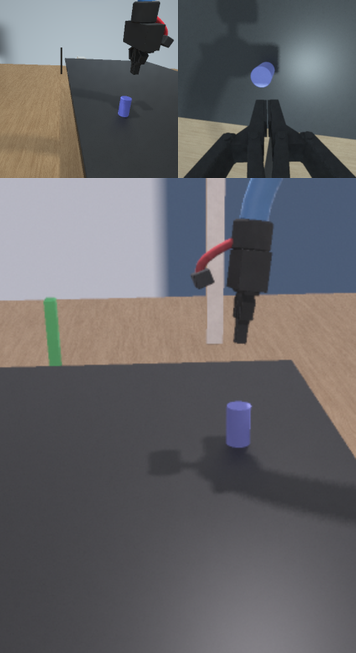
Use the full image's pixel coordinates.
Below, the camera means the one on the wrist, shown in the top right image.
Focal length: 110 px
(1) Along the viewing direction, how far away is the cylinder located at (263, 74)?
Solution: Looks like 0.189 m.
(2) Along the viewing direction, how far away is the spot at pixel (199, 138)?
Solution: Looks like 1.530 m.
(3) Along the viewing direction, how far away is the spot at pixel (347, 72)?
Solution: Looks like 0.226 m.
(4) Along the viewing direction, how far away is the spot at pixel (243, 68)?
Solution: Looks like 0.257 m.
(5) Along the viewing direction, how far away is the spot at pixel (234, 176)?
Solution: Looks like 1.737 m.
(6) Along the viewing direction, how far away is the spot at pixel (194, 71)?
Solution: Looks like 0.280 m.
